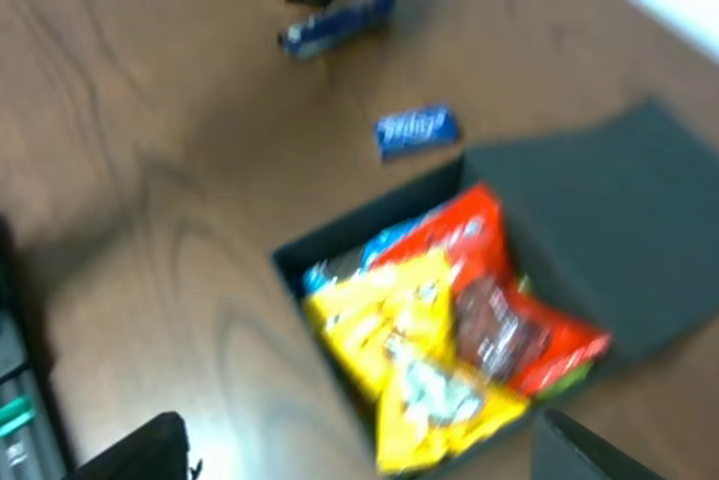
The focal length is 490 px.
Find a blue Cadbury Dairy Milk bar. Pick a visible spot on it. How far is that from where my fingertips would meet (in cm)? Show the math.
Where the fingertips would meet: at (351, 450), depth ≈ 9.5 cm
Blue Cadbury Dairy Milk bar: at (415, 129), depth ≈ 48.2 cm
Forward = object depth − fingertip depth = 48.2 − 9.5 = 38.7 cm
Right of the fingertips ≈ 6.2 cm
Down from the fingertips ≈ -17.3 cm
Straight-line distance = √(forward² + right² + down²) = √(38.7² + 6.2² + (-17.3)²) = 42.8 cm
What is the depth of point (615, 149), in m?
0.475
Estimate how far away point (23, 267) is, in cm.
49.1
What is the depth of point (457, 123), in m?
0.510
